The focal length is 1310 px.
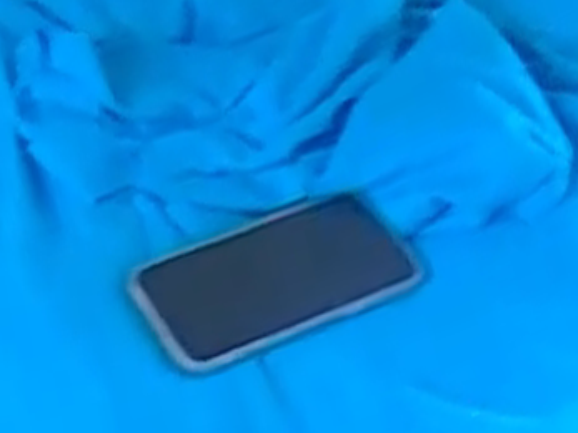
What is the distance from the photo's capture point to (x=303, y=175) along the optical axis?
2.400 ft

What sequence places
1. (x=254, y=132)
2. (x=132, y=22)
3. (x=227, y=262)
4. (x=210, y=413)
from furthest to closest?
1. (x=132, y=22)
2. (x=254, y=132)
3. (x=227, y=262)
4. (x=210, y=413)

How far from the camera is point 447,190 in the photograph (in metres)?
0.725

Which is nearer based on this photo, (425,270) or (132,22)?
(425,270)

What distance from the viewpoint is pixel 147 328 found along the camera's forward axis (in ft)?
2.144

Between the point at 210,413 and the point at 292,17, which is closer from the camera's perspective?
the point at 210,413

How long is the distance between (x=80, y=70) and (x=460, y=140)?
22.3 centimetres

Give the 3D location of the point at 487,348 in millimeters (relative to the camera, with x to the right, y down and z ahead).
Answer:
(95, 64, 643)

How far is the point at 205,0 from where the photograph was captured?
86.9 cm

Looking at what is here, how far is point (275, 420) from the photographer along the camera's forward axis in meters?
0.619

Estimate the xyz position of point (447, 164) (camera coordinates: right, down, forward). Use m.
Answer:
(0.087, -0.029, 0.736)

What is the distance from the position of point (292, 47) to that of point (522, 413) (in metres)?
0.298

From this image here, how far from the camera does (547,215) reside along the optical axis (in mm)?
711

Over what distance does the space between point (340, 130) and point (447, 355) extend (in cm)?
16.1

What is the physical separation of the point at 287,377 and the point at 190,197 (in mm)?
128

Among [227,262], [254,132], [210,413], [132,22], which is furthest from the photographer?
[132,22]

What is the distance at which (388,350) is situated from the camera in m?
0.652

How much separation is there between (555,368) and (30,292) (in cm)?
27.3

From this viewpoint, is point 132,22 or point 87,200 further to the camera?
point 132,22

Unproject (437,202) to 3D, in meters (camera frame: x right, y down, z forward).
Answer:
(0.080, -0.008, 0.724)

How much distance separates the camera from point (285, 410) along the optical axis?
624 mm

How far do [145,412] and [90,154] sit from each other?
16.7cm

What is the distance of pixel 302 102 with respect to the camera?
76.2cm
